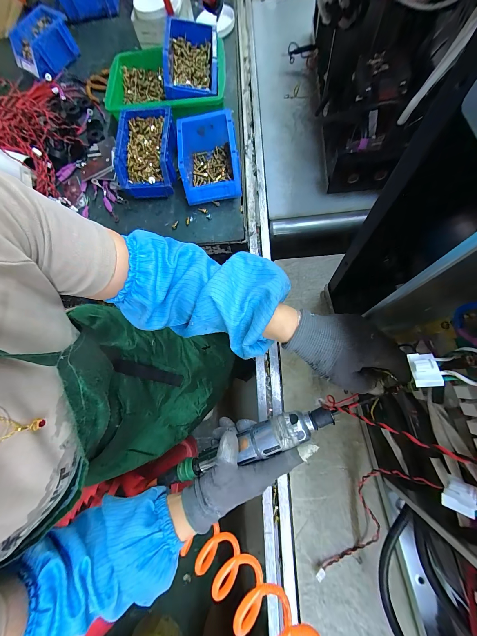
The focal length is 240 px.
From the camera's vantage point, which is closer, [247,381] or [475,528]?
[475,528]

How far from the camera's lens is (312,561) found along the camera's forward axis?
13.18 inches

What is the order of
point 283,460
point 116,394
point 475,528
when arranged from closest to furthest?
point 475,528 → point 283,460 → point 116,394

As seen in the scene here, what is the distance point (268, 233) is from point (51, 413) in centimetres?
46.7

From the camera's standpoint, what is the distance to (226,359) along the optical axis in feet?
2.012

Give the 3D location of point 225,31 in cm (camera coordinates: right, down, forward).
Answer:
(-3.5, -77.8, 64.1)

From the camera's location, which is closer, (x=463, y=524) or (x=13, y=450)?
(x=13, y=450)

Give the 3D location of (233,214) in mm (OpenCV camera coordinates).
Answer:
(-10, -209, 480)

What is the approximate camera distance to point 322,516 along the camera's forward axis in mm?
350

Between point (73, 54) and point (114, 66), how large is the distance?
287 mm

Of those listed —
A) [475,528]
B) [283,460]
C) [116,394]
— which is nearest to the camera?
[475,528]

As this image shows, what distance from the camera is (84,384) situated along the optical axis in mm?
229

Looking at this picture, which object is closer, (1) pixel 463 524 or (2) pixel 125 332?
(1) pixel 463 524

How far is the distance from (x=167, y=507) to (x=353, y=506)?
0.264m

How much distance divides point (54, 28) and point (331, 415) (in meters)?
1.082

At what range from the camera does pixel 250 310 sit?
0.270 m

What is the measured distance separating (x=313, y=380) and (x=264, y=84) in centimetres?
82.5

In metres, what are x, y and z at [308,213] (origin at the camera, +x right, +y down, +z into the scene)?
(0.147, -0.220, 0.498)

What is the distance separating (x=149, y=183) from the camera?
0.469 m

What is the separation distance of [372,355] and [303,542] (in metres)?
0.305

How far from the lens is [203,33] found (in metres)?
0.475

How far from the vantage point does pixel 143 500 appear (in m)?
0.284

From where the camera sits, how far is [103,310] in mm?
439
